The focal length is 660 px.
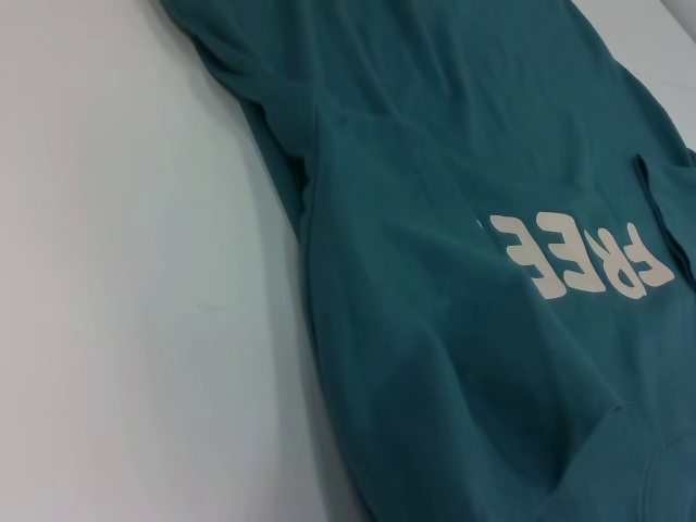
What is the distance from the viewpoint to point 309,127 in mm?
299

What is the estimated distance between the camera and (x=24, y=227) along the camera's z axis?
22.0cm

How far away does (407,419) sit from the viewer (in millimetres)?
232

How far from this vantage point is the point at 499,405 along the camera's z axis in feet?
0.84

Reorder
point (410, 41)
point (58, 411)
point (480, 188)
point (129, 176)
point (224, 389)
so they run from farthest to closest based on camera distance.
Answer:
point (410, 41), point (480, 188), point (129, 176), point (224, 389), point (58, 411)

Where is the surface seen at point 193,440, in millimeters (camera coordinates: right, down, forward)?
(-46, 55, 207)

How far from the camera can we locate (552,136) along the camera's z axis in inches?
18.42

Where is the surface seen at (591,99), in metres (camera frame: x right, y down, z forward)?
(0.204, -0.136, 0.547)

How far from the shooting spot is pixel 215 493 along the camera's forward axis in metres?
0.20

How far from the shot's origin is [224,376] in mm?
225

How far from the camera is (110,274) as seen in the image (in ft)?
0.74

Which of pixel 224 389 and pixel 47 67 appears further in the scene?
pixel 47 67

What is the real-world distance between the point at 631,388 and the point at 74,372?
26.7cm

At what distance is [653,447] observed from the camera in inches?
12.57

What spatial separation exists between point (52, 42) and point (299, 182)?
4.57 inches

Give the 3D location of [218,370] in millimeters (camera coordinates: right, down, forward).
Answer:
(-42, 36, 226)

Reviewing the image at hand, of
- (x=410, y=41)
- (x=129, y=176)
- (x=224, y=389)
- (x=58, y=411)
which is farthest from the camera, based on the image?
(x=410, y=41)

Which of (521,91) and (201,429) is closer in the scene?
(201,429)

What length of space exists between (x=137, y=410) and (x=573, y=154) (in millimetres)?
368

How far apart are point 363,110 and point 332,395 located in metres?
0.18

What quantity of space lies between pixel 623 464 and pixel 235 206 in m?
0.21

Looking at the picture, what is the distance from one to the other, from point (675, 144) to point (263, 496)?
50.2 cm

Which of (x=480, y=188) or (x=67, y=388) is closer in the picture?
(x=67, y=388)
